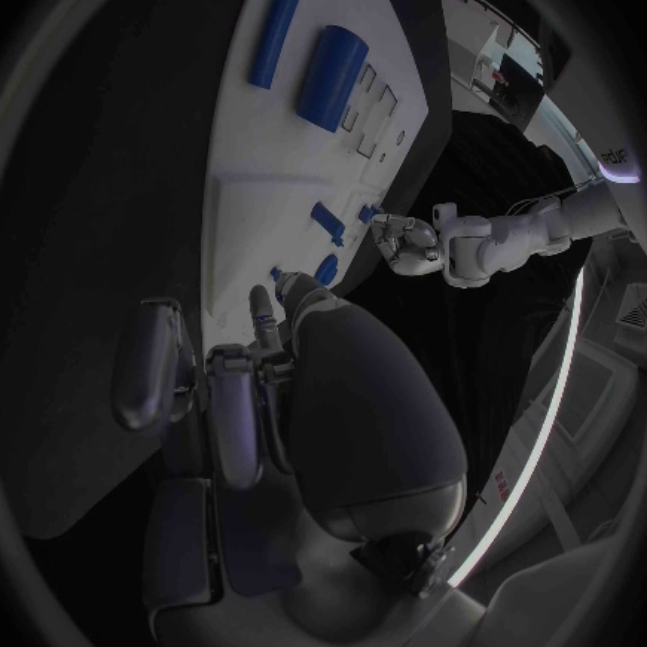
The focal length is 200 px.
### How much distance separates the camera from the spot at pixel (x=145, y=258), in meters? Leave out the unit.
0.099

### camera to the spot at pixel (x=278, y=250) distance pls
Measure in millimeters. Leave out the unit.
198

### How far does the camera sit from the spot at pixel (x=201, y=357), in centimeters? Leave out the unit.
21.6

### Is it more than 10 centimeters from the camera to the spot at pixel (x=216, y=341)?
Yes.

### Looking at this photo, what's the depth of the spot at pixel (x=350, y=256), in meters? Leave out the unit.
0.453

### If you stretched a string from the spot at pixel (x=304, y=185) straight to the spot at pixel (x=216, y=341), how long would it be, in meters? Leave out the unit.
0.170

